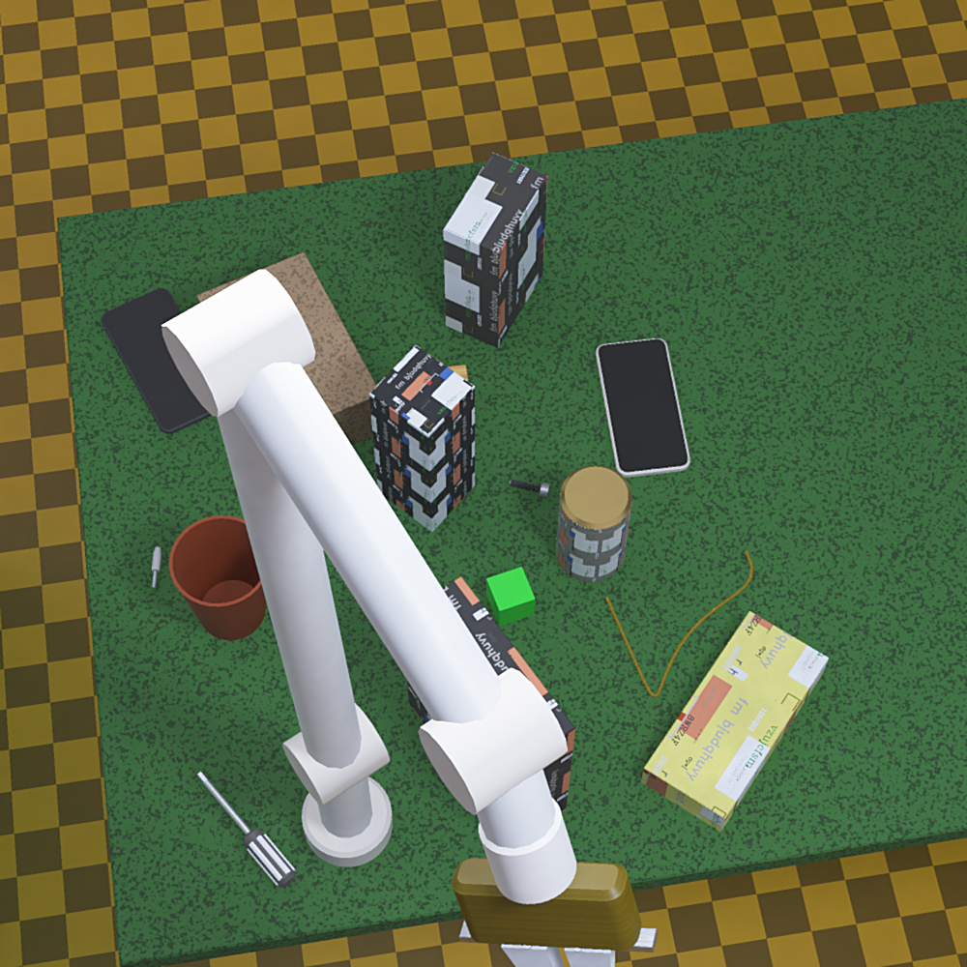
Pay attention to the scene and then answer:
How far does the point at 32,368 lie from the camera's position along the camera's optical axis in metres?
2.93

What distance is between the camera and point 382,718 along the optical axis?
193.3cm

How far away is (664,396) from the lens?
2.08 m

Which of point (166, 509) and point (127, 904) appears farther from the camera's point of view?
point (166, 509)

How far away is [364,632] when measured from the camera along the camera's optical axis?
1973mm

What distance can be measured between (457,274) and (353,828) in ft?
1.81

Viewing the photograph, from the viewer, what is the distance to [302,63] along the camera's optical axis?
318.0 cm

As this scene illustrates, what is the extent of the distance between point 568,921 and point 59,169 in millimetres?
2037

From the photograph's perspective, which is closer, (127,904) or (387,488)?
(127,904)

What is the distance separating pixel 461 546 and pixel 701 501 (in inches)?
9.39

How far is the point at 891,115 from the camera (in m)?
2.25

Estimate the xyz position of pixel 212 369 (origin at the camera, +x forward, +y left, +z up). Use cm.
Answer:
(117.1, 15.2, 6.4)

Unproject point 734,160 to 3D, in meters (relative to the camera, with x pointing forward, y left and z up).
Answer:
(2.226, -0.267, 0.344)

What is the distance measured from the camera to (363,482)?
1205 millimetres

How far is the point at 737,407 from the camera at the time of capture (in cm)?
208.6

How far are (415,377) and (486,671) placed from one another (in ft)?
2.25

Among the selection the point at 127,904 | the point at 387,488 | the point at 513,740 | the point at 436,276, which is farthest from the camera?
the point at 436,276

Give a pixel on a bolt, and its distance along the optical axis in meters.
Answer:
(533, 487), 2.032 meters
